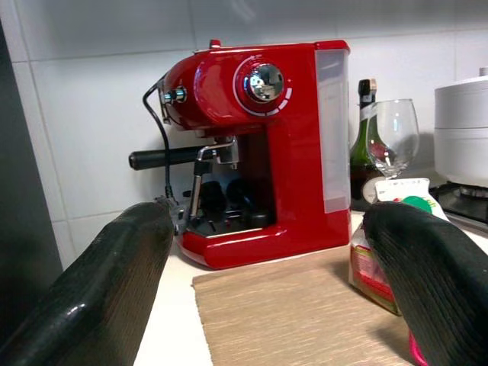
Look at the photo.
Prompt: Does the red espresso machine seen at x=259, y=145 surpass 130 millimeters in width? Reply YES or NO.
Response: YES

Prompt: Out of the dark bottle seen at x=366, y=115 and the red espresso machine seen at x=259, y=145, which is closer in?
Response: The red espresso machine

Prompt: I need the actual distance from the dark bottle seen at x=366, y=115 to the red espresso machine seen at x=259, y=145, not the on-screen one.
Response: ~26.0 centimeters

